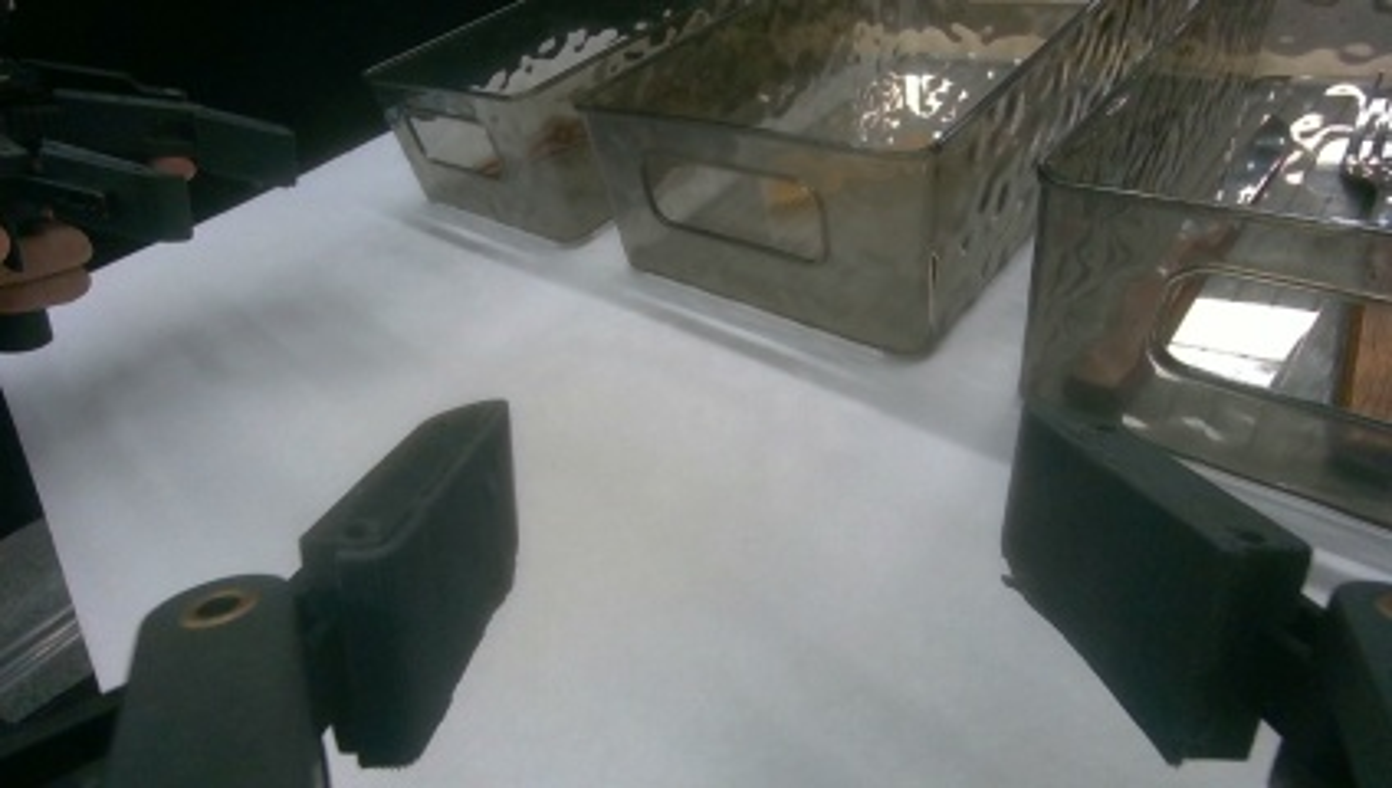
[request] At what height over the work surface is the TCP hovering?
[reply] I'd estimate 8.9 centimetres.
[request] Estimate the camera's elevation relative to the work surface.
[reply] The camera is at 16.9 centimetres.
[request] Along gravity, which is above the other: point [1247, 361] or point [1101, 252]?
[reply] It's point [1101, 252].
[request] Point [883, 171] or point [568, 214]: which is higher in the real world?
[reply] It's point [883, 171].
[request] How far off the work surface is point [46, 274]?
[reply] Its height is 6.9 centimetres.
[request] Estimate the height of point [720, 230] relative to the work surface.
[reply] It's 3.3 centimetres up.
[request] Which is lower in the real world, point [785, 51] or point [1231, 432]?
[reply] It's point [1231, 432].
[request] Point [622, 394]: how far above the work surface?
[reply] It's 0.0 centimetres up.
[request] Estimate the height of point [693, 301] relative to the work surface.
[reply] Its height is 0.0 centimetres.
